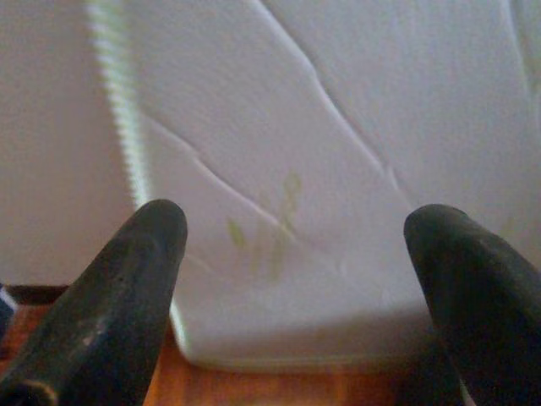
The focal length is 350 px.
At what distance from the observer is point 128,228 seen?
0.262 ft

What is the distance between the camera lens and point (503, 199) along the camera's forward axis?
0.983ft

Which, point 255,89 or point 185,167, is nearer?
point 255,89

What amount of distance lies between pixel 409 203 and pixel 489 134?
0.269ft

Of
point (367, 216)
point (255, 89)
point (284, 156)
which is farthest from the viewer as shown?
point (367, 216)

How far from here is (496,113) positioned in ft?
0.762

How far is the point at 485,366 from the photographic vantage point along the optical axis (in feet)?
0.221

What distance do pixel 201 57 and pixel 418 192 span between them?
0.203m

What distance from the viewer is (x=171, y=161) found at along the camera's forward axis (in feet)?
0.849

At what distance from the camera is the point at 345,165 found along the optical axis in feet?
0.866

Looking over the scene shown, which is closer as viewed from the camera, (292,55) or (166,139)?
(292,55)

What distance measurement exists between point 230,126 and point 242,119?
0.010m

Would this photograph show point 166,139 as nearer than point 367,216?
Yes

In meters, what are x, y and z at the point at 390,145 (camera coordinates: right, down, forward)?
(0.086, -0.042, 0.250)

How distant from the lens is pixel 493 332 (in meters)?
0.065

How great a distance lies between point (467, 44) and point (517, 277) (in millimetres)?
180

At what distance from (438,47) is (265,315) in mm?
394

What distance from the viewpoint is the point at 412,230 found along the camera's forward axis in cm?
9.8

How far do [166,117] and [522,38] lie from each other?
0.219 meters

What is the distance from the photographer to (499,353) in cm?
6.4

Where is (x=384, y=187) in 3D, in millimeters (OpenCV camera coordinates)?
(92, -13, 283)

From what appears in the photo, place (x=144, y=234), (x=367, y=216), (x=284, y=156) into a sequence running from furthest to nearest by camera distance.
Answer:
(x=367, y=216) → (x=284, y=156) → (x=144, y=234)

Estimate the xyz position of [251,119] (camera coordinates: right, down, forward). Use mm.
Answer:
(-14, -56, 231)
